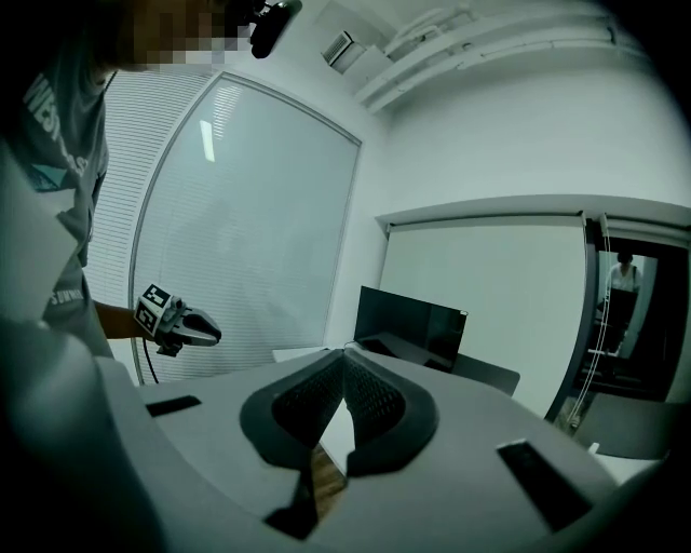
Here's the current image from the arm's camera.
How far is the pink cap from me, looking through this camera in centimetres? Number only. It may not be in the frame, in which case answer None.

None

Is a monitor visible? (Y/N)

Y.

